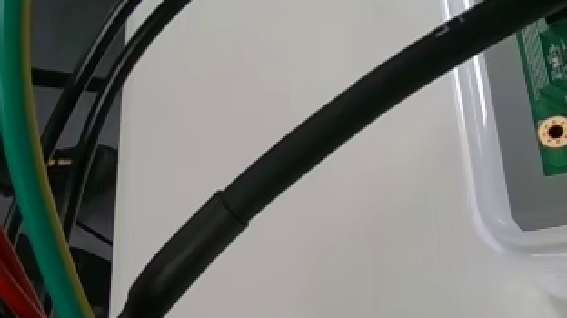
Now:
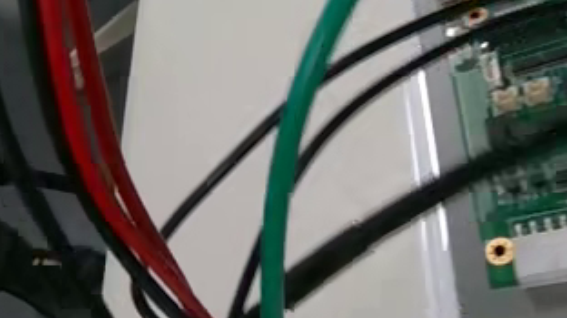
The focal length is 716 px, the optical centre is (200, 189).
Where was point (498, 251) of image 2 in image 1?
[554, 132]
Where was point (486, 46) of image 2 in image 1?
out of view
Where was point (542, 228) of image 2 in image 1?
out of view
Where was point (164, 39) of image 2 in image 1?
out of view
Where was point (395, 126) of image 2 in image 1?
out of view
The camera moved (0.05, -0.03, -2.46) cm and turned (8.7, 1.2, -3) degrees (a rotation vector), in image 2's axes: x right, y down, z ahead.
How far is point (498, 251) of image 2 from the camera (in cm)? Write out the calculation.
In image 1: (554, 132)
Lens distortion: small
Corrected for the turn = (554, 132) rotated by (-8.7, -1.2, 3) degrees = (536, 259)
Shift in x = 536 - 498 = 38 px
Pixels from centre = 536 - 200 = 336 px
Depth = (focal length · move right - pixels from centre · move ahead) / shift = (716 · 0.05 - 336 · (-2.46)) / 38 = (35.8 - (-826.56)) / 38 = 862.36 / 38 = 22.7 cm
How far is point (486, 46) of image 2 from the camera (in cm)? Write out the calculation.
In image 1: out of view, so can't triangulate
Estimated depth ≈ 25.7 cm
